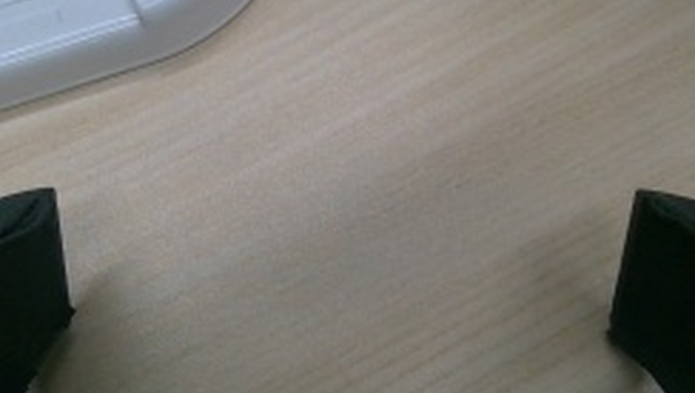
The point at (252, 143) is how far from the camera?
That's 113 mm.
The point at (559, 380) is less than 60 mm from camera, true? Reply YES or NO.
NO
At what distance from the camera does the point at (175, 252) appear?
Its depth is about 102 mm.
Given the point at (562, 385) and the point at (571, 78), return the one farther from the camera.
It's the point at (571, 78).
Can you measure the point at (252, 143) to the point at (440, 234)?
My estimate is 37 mm.
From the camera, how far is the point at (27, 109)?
The point at (27, 109) sits about 112 mm away.
